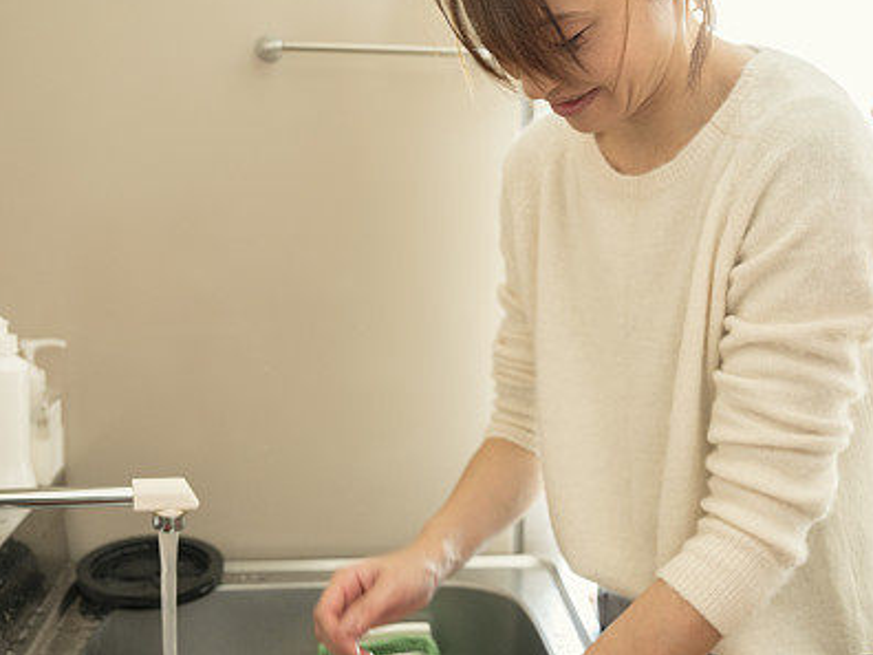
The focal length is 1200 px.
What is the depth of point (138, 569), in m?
1.416
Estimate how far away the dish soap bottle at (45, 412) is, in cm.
143.3
